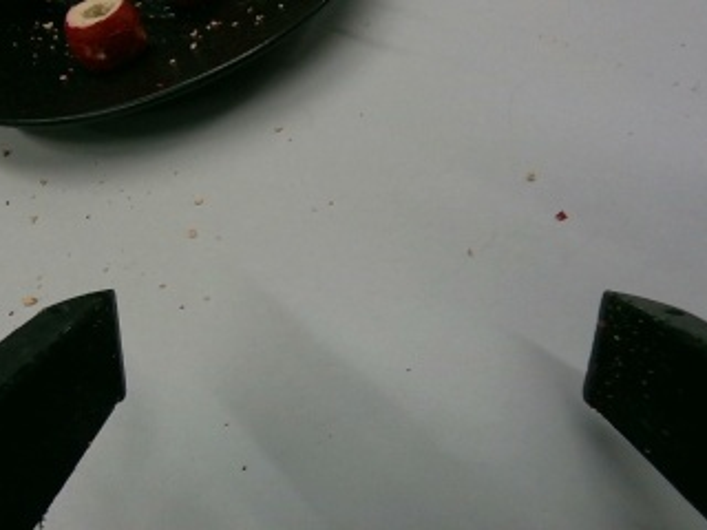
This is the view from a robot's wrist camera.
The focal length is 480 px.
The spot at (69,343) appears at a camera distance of 6.8 cm.
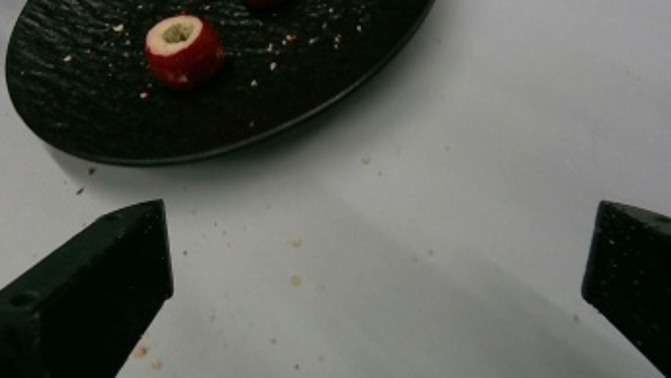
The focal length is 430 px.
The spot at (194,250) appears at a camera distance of 15.4 cm.
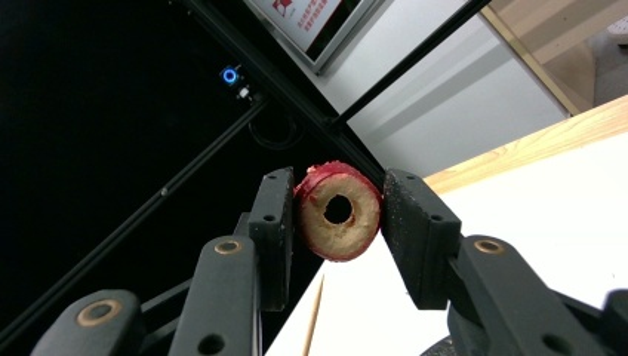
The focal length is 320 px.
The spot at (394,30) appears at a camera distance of 145.4 cm.
